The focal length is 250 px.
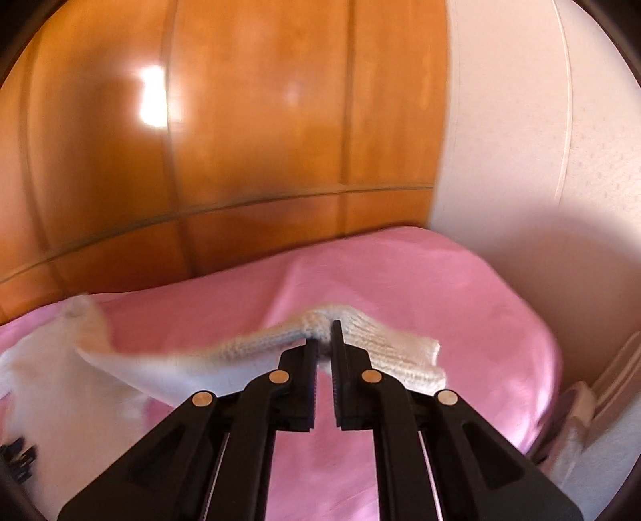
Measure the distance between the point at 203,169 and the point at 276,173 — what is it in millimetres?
177

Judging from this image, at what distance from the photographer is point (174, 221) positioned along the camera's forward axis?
1.659ft

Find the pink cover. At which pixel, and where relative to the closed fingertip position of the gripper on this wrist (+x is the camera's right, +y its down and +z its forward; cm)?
(441, 289), offset (25.0, 0.7, 33.6)

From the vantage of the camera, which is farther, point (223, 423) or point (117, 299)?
point (117, 299)

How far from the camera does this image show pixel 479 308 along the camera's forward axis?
41.7 cm

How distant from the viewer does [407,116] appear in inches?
23.77

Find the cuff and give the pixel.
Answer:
[385,349]

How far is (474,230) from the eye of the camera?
2.342ft

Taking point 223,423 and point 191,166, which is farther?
point 191,166

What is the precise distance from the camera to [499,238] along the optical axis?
0.635m

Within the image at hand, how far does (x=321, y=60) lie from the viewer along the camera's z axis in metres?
0.438

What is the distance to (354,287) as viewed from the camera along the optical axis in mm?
465

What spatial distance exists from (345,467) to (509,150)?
2.754 feet

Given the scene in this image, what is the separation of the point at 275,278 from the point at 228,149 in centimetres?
30.8

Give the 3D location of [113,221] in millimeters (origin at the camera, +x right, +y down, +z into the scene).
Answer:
(-482, -110, 422)

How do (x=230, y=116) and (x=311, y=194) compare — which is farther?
(x=311, y=194)

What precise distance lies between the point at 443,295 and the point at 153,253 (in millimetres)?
668

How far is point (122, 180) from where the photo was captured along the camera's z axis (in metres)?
0.395

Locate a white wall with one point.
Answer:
[541, 140]

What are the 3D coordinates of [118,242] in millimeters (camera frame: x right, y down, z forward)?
(-487, -61, 452)
